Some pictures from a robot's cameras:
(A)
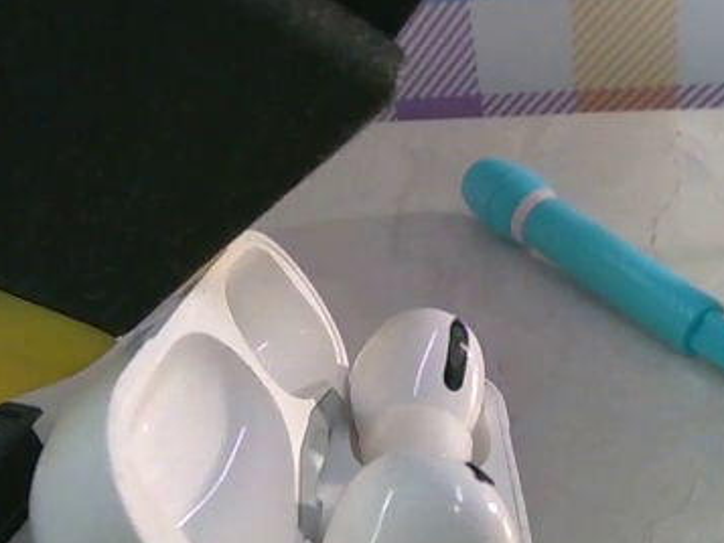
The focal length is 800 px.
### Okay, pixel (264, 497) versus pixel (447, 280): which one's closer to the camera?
pixel (264, 497)

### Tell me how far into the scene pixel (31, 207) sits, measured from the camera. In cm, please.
6 cm

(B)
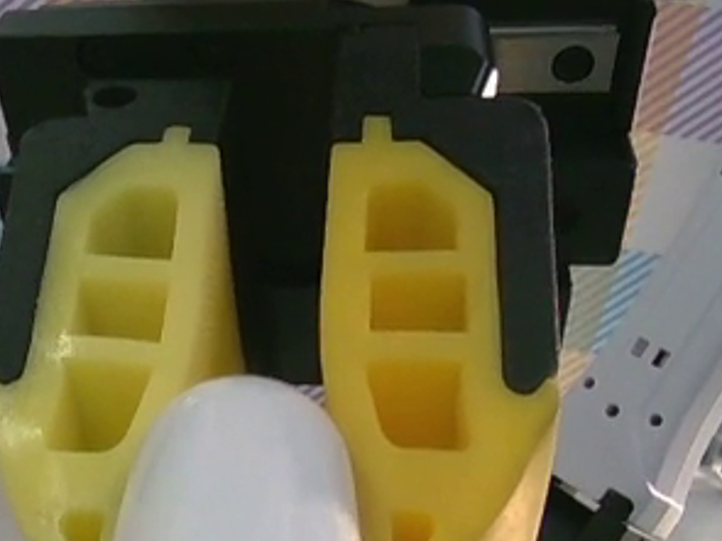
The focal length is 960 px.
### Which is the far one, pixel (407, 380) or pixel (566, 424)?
pixel (566, 424)

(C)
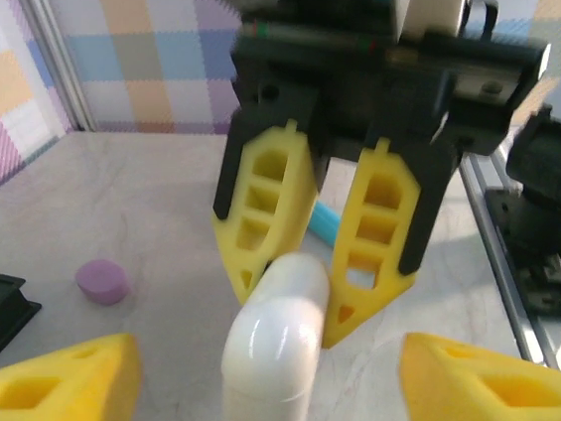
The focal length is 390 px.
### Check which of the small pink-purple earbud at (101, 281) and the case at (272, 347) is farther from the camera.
the small pink-purple earbud

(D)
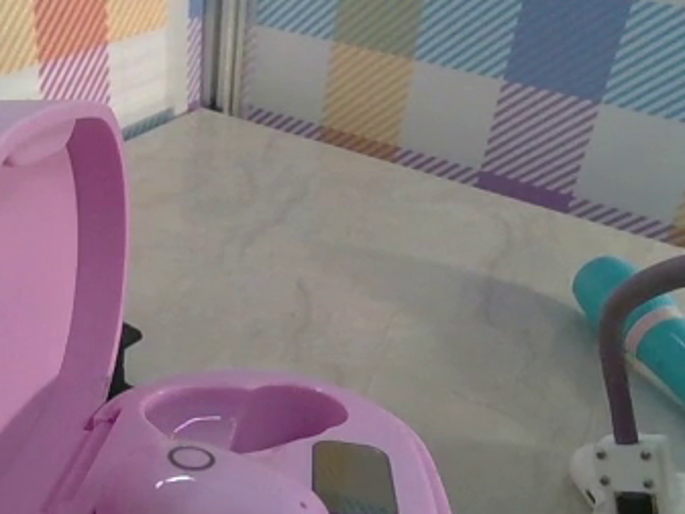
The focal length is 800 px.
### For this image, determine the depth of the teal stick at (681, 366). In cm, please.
47 cm

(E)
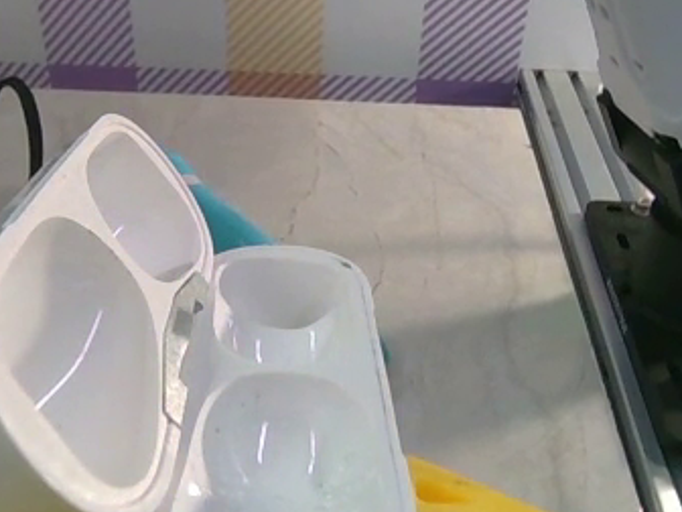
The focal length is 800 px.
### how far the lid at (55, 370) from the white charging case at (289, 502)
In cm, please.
2 cm

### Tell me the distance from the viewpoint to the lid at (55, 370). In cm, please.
6 cm

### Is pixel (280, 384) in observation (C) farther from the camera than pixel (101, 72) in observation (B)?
no

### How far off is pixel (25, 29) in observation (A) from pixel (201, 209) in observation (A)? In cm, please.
2 cm

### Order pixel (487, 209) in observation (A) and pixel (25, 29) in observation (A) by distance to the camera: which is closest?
pixel (25, 29) in observation (A)

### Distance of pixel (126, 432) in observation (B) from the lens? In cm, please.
11 cm

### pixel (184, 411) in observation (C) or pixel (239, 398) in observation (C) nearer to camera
pixel (239, 398) in observation (C)

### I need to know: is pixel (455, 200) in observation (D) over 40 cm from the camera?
yes

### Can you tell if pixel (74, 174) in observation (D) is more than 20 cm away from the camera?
no

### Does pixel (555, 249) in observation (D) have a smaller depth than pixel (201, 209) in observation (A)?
no

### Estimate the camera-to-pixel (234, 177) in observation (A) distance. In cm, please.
7 cm

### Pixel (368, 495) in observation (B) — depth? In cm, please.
10 cm

